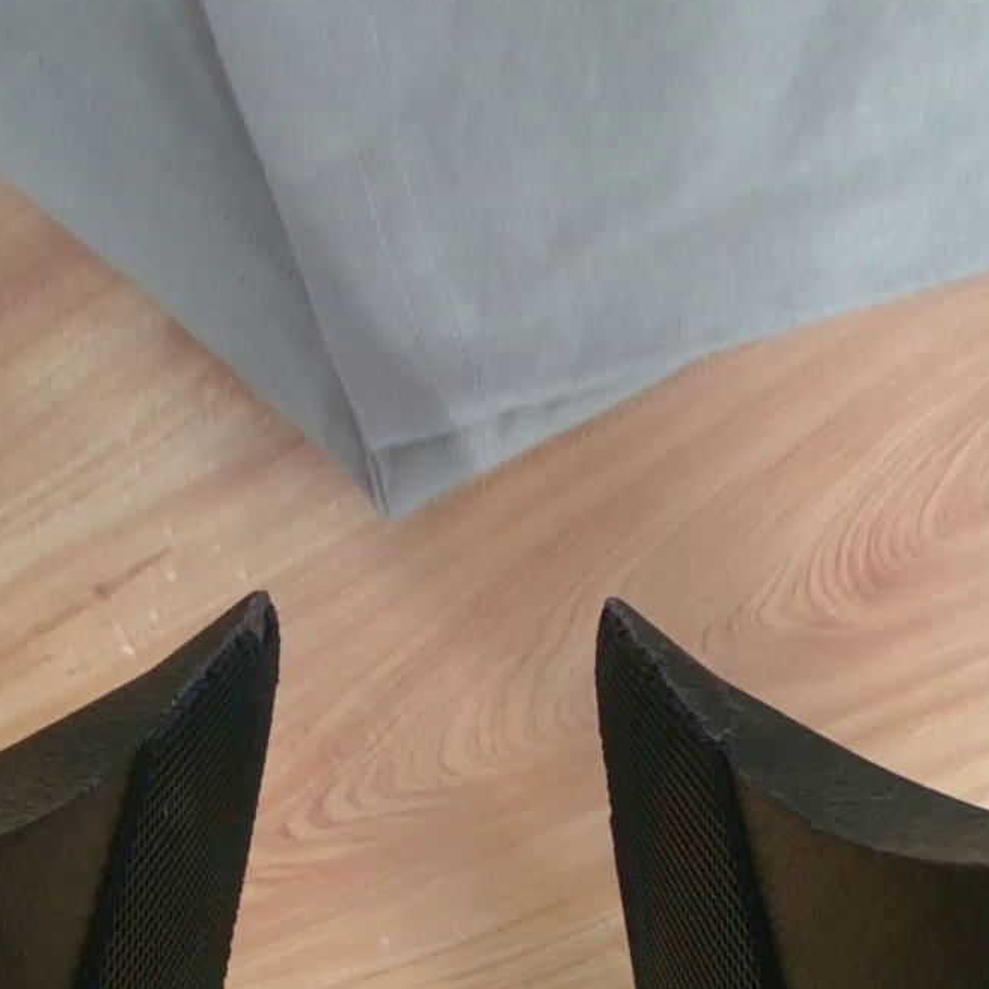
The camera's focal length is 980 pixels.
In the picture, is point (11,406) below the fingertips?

no

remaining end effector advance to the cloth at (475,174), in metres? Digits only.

0.070

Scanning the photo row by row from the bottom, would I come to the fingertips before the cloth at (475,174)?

yes

